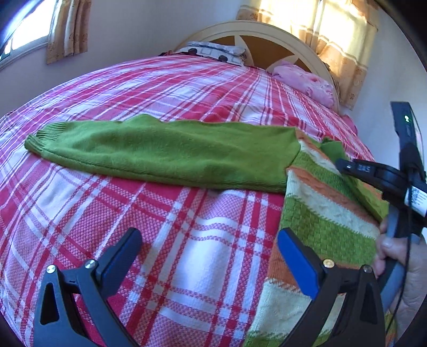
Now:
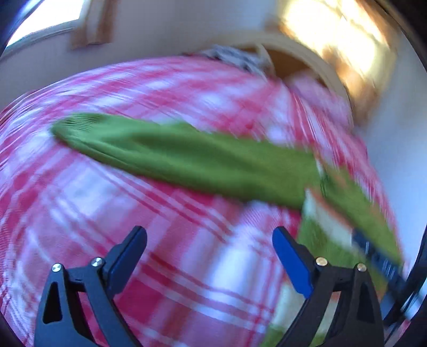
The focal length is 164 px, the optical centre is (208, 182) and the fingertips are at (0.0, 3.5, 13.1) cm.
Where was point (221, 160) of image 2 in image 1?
[189, 149]
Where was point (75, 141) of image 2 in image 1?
[44, 151]
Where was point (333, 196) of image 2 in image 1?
[319, 173]
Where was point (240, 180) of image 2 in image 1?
[211, 168]
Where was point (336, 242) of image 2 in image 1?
[328, 222]
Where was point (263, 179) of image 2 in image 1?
[238, 165]
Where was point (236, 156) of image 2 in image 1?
[205, 143]
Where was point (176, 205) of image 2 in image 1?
[138, 203]
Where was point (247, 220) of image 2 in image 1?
[218, 210]
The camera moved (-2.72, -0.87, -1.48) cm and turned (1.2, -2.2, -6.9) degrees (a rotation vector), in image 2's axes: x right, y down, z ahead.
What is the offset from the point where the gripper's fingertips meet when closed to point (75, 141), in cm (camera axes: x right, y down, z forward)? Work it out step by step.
Same point in image 1: (44, 151)
Lens distortion: too large to triangulate
Depth by eye ~ 14.7 cm
Right of the camera ~ -16.4 cm
Down from the camera ~ -5.1 cm
From the fingertips = (right, down, depth) - fingertips = (-16.4, -5.1, 14.7) - (0.0, 3.5, 13.1) = (-16.4, -8.6, 1.6) cm
Is that point where the fingertips would close? no
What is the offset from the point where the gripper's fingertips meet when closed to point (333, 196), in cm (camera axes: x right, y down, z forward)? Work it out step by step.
Same point in image 1: (319, 173)
Lens distortion: too large to triangulate
Depth by eye ~ 21.4 cm
Right of the camera ~ 20.7 cm
Down from the camera ~ 2.4 cm
From the fingertips = (right, down, depth) - fingertips = (20.7, 2.4, 21.4) - (0.0, 3.5, 13.1) = (20.7, -1.1, 8.3) cm
Is that point where the fingertips would close? no
